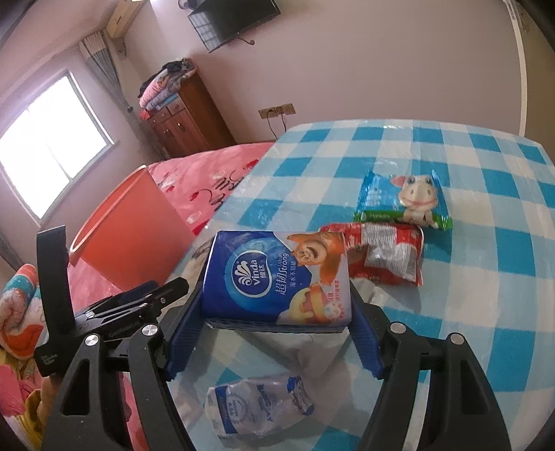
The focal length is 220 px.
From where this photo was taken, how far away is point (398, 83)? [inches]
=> 37.4 inches.
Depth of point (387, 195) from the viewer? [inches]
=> 8.3 inches.
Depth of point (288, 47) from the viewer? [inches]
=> 43.6 inches.
